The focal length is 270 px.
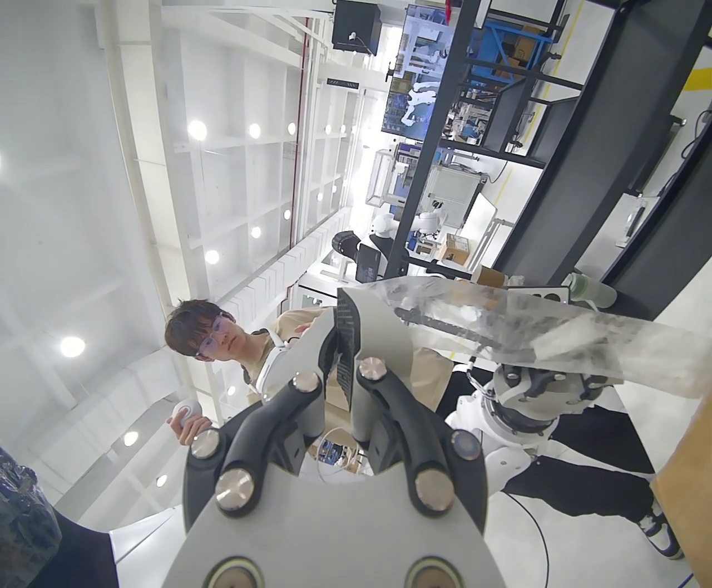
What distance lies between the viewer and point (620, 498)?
2.234 ft

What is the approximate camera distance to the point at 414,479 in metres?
0.058

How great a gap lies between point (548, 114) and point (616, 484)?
1.708 meters

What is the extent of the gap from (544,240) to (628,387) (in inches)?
13.73

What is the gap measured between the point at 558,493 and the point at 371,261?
1.083 m

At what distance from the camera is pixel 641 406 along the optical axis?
37.3cm

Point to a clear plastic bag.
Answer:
[529,333]

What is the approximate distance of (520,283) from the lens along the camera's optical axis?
2.167 feet

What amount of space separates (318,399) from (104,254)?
3289mm

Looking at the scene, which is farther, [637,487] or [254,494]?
[637,487]

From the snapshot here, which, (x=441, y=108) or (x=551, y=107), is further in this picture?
(x=551, y=107)

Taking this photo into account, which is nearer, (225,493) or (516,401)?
(225,493)

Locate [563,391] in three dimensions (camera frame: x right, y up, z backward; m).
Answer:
(0.168, -0.083, -0.210)

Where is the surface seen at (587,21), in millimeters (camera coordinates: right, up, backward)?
(1760, 2018, -1756)

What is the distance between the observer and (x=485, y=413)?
0.990ft

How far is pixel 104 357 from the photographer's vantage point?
2.578 m

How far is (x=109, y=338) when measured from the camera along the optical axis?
102.25 inches

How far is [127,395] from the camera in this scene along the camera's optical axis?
2.596 metres
